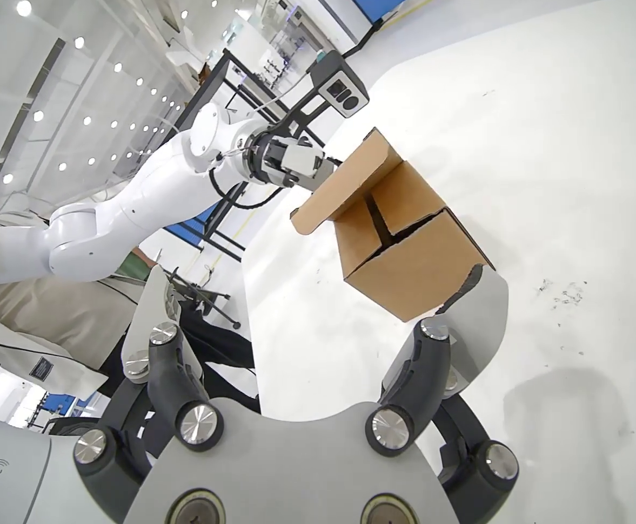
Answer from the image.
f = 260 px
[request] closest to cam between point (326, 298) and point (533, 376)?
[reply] Point (533, 376)
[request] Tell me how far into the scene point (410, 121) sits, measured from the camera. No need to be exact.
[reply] 40 cm
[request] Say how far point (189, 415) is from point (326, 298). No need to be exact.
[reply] 28 cm
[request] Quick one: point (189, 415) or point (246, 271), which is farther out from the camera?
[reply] Point (246, 271)
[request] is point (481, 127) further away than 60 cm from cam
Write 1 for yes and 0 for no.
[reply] 0
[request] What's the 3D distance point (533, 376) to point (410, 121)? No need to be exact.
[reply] 38 cm
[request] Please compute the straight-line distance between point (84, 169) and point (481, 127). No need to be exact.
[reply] 591 cm
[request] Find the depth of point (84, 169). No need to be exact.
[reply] 413 cm
